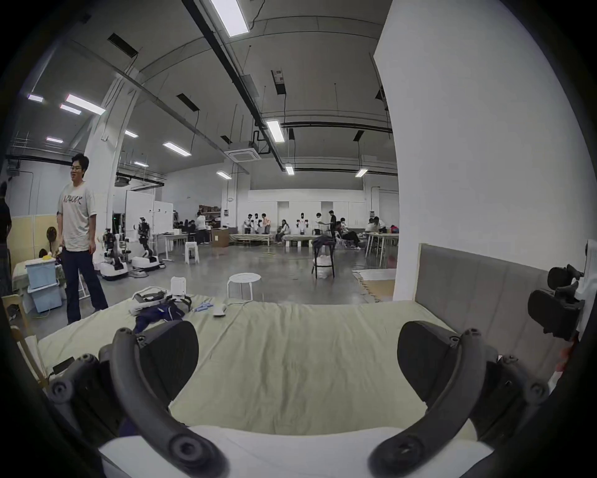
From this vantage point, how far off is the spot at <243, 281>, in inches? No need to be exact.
Roughly 60 inches from the viewpoint.
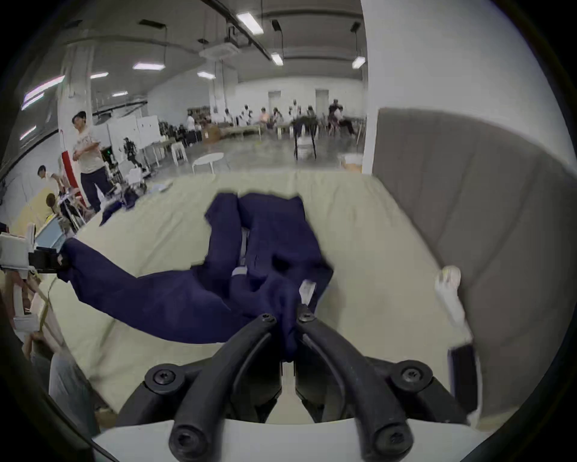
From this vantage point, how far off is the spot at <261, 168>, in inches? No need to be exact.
Roughly 100 inches from the viewpoint.
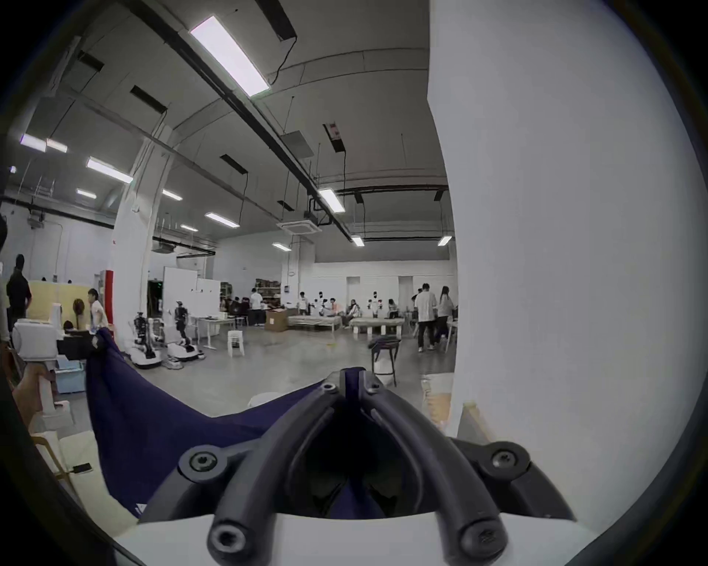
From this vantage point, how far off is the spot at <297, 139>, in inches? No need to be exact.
Roughly 179 inches from the viewpoint.
